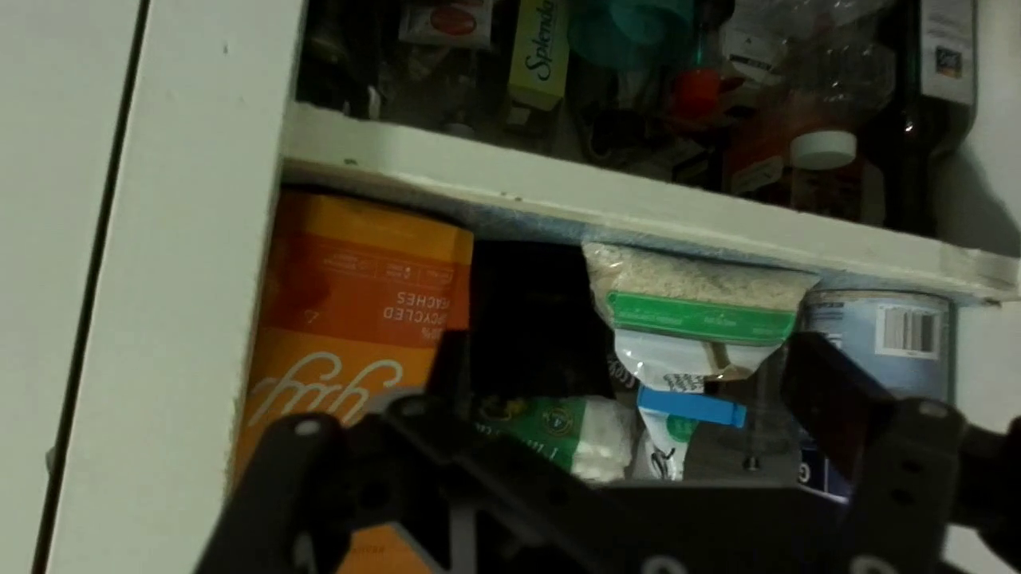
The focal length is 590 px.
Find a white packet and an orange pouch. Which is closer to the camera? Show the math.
White packet: at (451, 25), depth ≈ 43.4 cm
Orange pouch: at (370, 264), depth ≈ 26.4 cm
Depths: 26.4 < 43.4
Answer: orange pouch
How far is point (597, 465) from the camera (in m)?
0.325
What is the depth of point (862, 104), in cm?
39.9
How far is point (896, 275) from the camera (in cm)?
32.0
